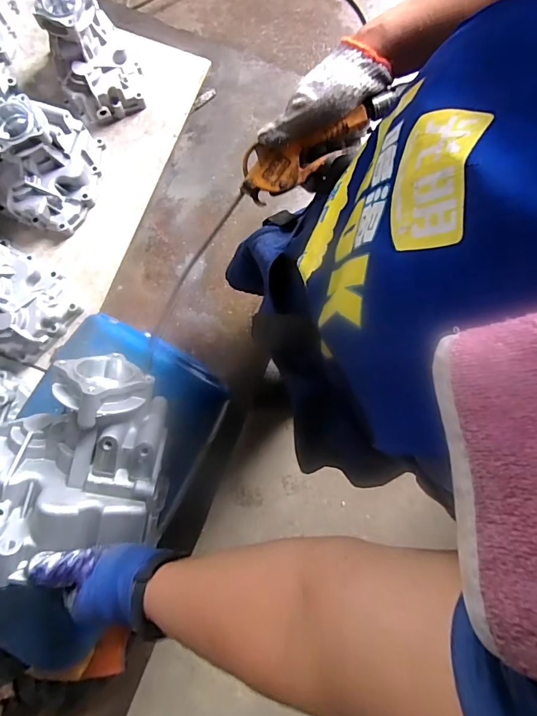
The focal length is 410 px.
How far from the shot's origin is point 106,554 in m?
0.445

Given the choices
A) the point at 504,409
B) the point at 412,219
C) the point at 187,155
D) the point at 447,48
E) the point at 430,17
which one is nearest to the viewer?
the point at 504,409

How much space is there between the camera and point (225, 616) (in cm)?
33.3

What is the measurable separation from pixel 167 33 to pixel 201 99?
0.177 metres

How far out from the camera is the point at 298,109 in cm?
34.1

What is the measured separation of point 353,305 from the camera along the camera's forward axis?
0.705 feet

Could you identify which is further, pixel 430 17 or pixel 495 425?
pixel 430 17

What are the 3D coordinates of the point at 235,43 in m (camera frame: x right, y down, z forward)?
(-0.118, -1.129, 1.300)

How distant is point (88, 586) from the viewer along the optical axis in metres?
0.443

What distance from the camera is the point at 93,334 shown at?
63.3 cm

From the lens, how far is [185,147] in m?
0.871

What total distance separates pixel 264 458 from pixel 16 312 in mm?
819

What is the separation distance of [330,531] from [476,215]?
1281 mm

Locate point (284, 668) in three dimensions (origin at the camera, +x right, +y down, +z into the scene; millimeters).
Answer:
(7, 177, 284)

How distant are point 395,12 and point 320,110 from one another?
0.329ft

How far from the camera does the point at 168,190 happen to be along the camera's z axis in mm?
870

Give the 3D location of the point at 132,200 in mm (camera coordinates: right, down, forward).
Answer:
(-302, -352, 853)

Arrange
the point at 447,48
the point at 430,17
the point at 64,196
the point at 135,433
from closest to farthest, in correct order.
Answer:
the point at 447,48 → the point at 430,17 → the point at 135,433 → the point at 64,196

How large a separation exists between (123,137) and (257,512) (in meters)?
1.072

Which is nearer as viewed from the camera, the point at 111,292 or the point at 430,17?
the point at 430,17

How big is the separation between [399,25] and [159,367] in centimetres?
51.7

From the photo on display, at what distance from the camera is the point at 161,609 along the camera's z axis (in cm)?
37.9

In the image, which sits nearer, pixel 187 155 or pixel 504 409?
pixel 504 409
